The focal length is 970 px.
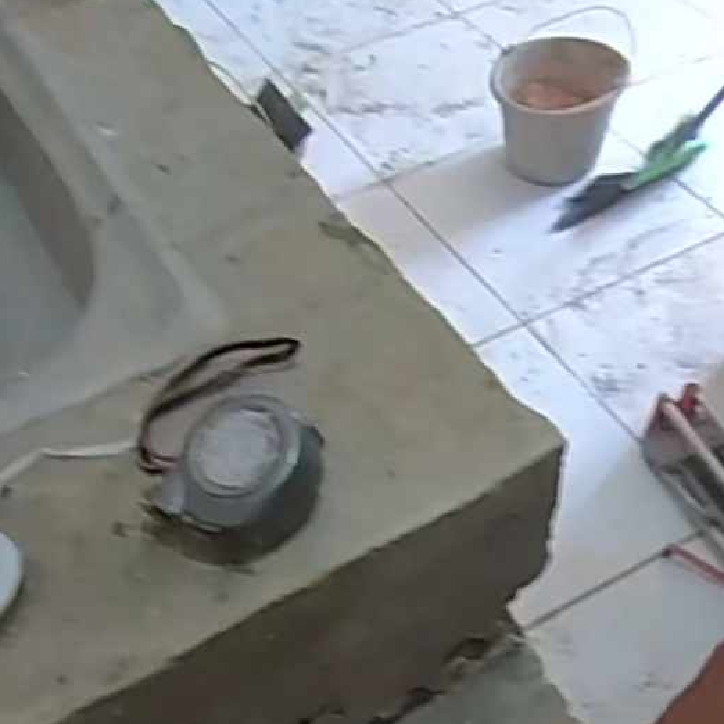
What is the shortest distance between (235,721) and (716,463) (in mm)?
1228

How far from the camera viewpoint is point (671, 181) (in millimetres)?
2048

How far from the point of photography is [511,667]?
56.2cm

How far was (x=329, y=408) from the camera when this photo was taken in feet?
1.56

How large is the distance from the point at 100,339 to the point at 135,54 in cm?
28.6

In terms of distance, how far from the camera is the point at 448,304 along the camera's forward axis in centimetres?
186.7

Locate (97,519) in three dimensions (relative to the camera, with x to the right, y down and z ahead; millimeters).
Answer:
(-119, 71, 436)

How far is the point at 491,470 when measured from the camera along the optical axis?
44.4 centimetres

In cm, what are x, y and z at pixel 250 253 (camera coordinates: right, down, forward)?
(-6.3, -6.1, 56.1)

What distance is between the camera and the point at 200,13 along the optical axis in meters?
2.73

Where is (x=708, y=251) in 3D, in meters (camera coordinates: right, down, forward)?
(0.677, -0.212, 1.929)

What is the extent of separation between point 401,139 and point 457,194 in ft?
0.82

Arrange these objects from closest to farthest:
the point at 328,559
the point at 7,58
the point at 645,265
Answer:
the point at 328,559
the point at 7,58
the point at 645,265

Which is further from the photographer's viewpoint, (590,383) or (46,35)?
(590,383)

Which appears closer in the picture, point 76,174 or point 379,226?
point 76,174

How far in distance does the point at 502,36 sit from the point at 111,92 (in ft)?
6.78

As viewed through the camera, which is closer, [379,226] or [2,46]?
[2,46]

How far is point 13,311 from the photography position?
0.73m

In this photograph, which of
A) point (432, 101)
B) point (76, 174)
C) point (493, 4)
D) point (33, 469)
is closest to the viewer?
point (33, 469)

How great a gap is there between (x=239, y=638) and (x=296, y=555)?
43 mm

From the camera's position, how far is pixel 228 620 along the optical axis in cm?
39.6

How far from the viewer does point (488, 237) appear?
6.483ft

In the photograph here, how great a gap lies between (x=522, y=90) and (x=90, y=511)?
5.648 feet
